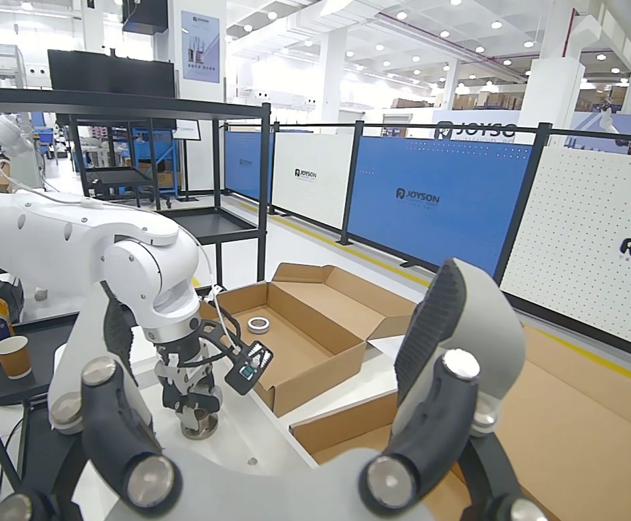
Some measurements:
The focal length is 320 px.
- Guess how far the spot at pixel x=576, y=416 is from the lens. No need to be exact.
- about 420 millimeters
- What's the camera depth reading for the spot at pixel x=43, y=2? No need to be exact.
- about 3810 millimeters
- 39 millimeters — is the spot at pixel x=463, y=417 closer than that to the camera? (yes/no)
- no
- Which one is more distant from the lens: the spot at pixel x=466, y=41 or the spot at pixel x=44, y=257?
- the spot at pixel x=466, y=41
- What's the distance to the spot at pixel x=175, y=333 from the camera position? No need to be exact.
- about 390 millimeters
- Checking: how far is the spot at pixel x=189, y=342 from my camera right now? No need to be exact.
- about 407 millimeters
- Work out how far the spot at pixel x=44, y=257 is from the spot at pixel x=463, y=417. No need to be exact.
- about 411 millimeters
